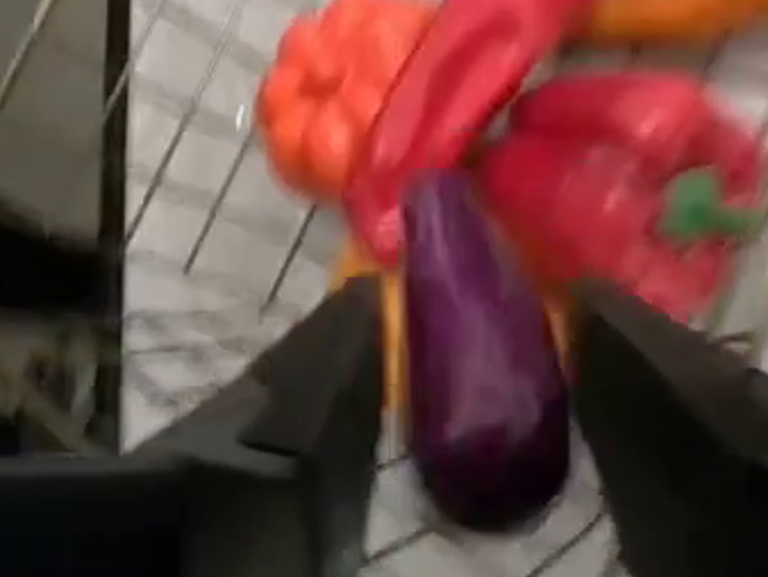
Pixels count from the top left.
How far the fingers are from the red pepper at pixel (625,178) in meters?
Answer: 0.095 m.
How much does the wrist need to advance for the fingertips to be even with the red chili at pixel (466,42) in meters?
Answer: 0.123 m.
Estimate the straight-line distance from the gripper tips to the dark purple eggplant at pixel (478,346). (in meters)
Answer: 0.012 m.
